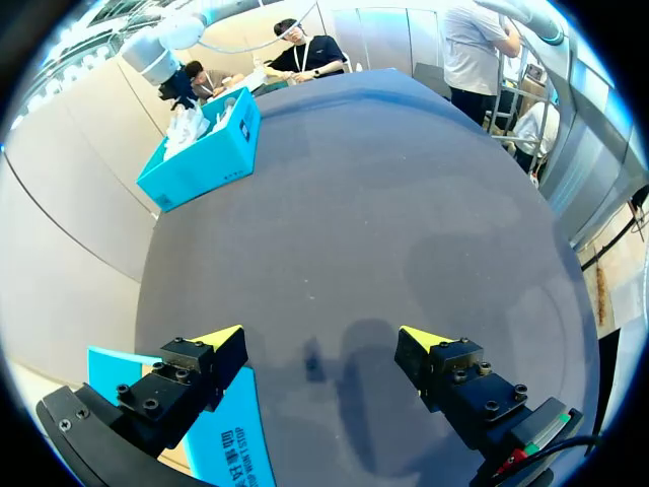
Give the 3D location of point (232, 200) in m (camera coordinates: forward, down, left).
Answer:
(0.437, -0.106, 0.197)

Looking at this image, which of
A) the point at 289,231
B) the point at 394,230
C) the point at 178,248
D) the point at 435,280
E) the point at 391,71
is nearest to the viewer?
the point at 435,280

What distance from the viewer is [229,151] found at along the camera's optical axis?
0.40 metres

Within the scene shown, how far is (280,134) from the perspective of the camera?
1.766 ft

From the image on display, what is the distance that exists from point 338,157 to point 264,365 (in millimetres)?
412

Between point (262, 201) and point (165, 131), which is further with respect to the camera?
point (165, 131)

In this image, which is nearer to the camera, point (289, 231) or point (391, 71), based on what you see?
point (289, 231)

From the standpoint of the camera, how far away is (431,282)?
0.874 feet

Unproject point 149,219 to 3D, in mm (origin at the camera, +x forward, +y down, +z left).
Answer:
(1548, -276, 1650)

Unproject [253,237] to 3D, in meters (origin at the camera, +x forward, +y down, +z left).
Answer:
(0.370, -0.019, 0.124)

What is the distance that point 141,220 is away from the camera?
1.42 meters

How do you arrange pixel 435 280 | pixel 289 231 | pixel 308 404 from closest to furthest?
1. pixel 308 404
2. pixel 435 280
3. pixel 289 231

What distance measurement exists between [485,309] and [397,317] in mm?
133

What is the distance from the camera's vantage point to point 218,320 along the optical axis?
0.30 meters

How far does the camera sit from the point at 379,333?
251 mm

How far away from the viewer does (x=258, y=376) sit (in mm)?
250

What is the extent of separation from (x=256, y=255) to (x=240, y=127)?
0.33 meters

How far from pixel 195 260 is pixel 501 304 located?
53.9cm

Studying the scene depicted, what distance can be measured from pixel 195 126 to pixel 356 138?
1.506 ft

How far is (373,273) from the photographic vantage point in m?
0.29

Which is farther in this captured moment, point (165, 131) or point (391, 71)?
point (165, 131)

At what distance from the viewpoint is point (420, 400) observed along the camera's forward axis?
195 mm

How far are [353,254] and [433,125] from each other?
17.05 inches
